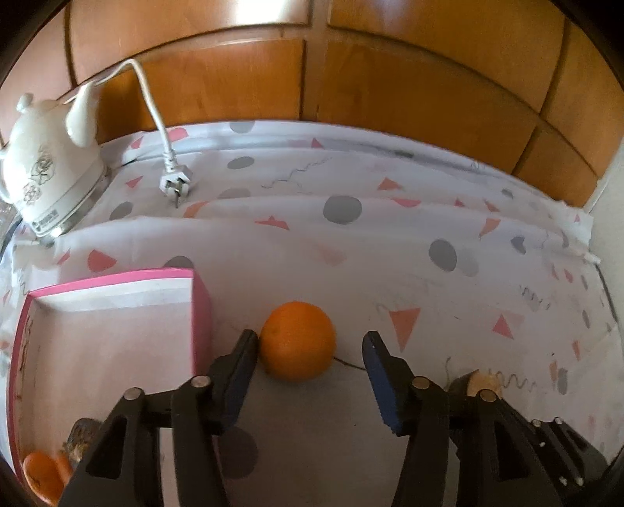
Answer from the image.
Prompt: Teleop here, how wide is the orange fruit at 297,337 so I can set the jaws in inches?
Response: 1.4

